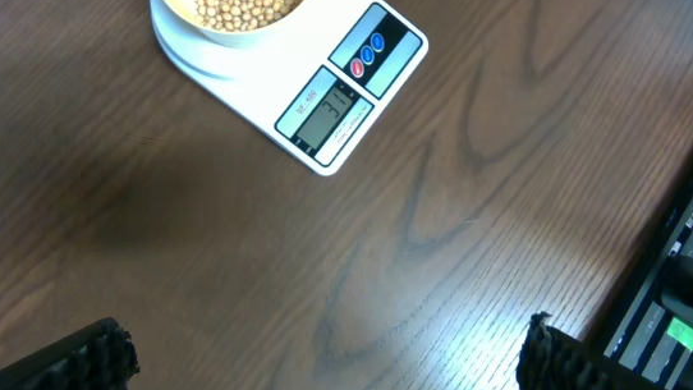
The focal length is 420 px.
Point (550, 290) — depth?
14.0 in
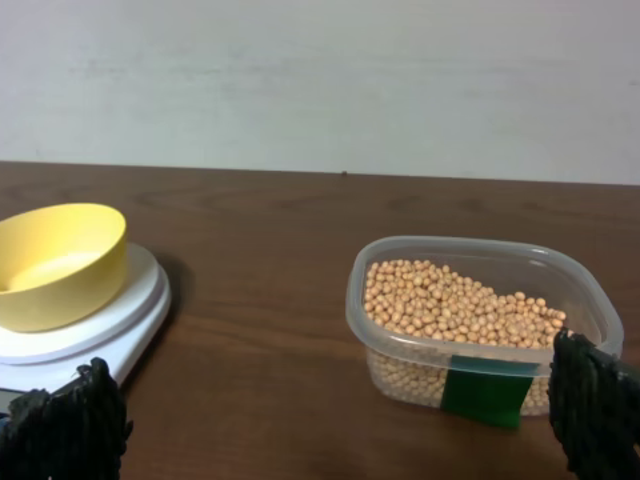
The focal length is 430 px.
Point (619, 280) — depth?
15.8 in
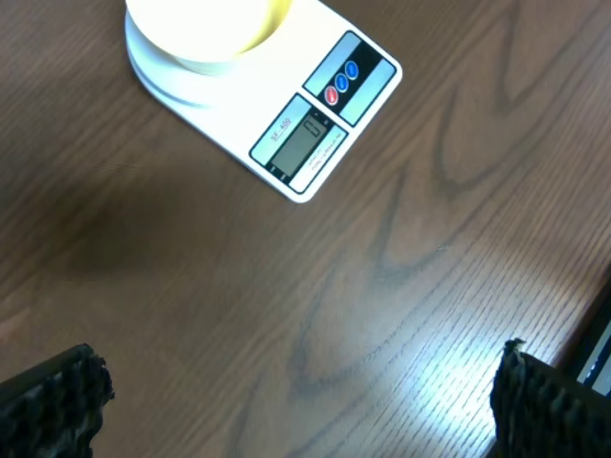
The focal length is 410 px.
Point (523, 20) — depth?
15.2 in
